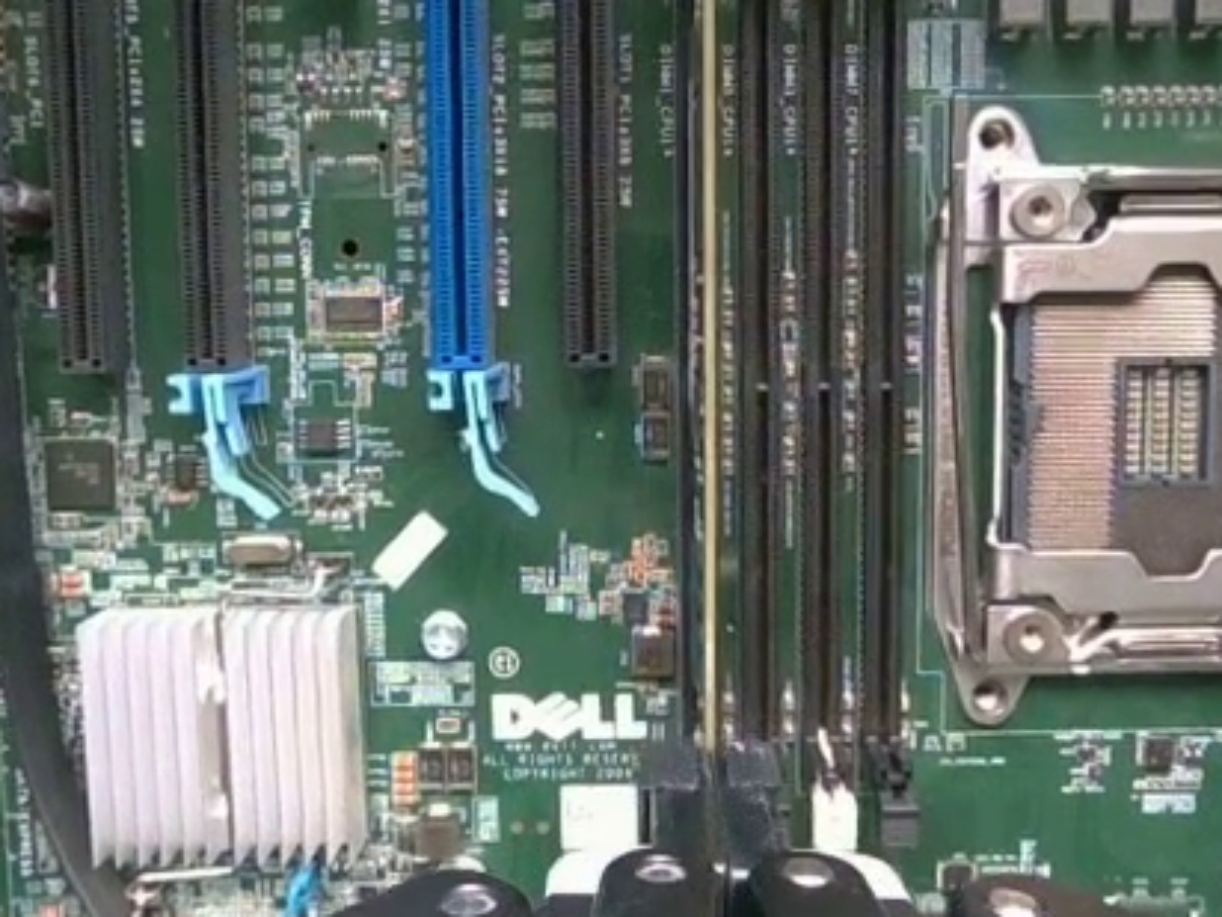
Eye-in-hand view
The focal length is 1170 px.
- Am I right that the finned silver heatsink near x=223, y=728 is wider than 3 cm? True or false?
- true
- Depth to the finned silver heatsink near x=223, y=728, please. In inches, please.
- roughly 7.6 in
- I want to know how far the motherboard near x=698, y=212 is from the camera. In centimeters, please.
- roughly 19.0 cm
